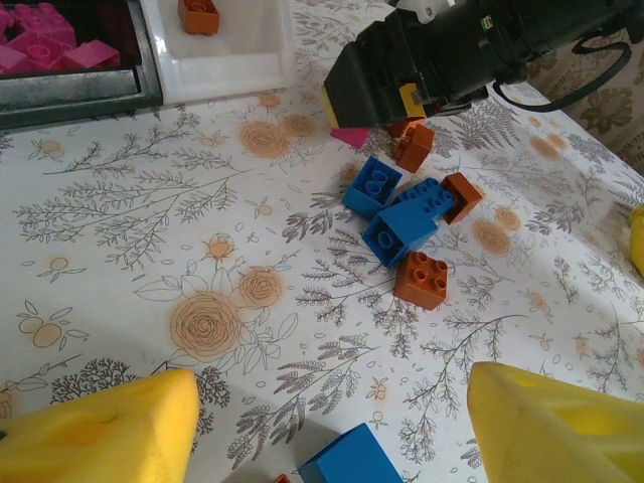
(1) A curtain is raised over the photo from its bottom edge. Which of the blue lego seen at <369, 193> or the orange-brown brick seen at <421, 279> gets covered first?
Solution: The orange-brown brick.
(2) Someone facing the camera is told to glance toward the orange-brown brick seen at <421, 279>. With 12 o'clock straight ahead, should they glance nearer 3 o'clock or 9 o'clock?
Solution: 9 o'clock.
